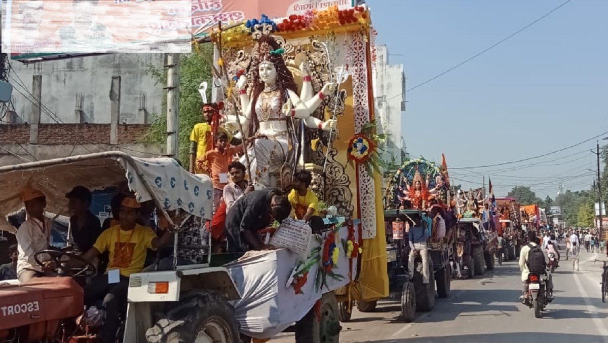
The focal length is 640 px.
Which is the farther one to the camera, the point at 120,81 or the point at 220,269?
the point at 120,81

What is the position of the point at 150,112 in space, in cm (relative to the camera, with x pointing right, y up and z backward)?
(-823, 316, -3447)

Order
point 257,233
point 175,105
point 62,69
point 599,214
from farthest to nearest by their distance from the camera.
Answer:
point 599,214 → point 62,69 → point 175,105 → point 257,233

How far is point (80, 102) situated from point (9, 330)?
1280 inches

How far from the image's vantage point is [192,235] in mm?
5691

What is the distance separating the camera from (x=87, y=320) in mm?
5000

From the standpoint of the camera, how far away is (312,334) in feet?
24.5

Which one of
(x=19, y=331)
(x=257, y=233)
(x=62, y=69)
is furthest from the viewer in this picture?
(x=62, y=69)

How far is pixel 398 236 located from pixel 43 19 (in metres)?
9.71

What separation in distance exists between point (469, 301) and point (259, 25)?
8837 mm

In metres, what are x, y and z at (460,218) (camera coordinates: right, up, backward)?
(5.31, -1.59, -21.86)

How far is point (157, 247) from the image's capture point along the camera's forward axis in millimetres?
5625

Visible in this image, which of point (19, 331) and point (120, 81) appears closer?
point (19, 331)

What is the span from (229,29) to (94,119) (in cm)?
2566

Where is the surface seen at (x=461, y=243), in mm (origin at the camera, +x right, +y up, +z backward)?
(5101, -2325, -20875)

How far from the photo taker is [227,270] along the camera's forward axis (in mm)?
5902

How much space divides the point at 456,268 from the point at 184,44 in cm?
1205

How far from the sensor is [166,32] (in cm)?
1395

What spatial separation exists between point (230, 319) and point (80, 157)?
1.85 metres

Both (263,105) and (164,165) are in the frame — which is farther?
(263,105)

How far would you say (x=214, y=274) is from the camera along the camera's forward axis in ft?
19.0

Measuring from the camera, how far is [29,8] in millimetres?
15148

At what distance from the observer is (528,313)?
13391mm
